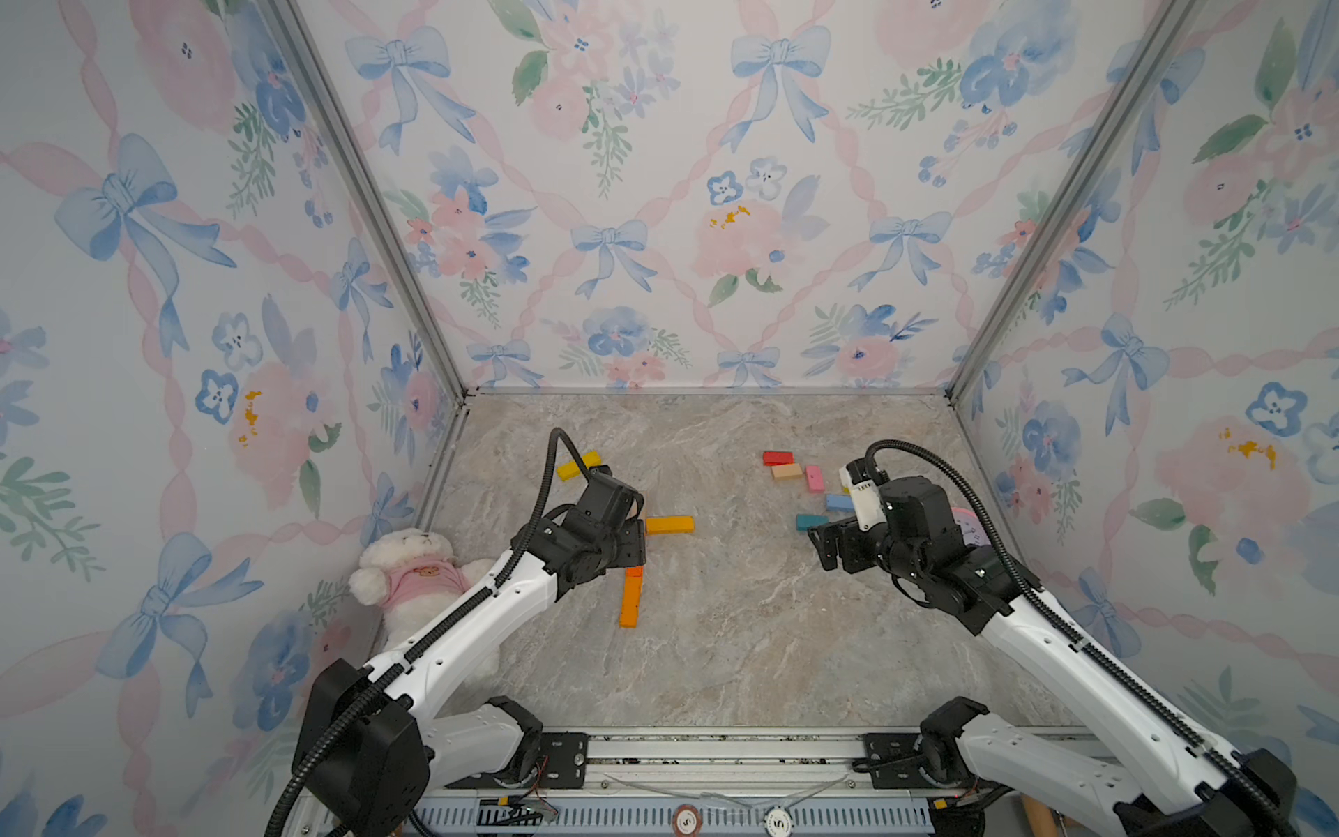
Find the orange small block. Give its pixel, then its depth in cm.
(630, 607), 89.6 cm
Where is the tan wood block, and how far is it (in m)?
(782, 471), 1.071 m
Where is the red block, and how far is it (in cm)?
(770, 457), 110.9 cm
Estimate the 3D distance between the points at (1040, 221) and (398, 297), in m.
1.21
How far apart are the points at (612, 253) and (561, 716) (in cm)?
81.1
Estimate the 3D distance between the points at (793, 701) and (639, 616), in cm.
27.8
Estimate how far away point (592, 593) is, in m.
0.92
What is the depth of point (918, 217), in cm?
94.8
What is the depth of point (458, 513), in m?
1.03
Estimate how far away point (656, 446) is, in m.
1.13
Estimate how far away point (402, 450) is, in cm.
103.7
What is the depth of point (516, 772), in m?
0.66
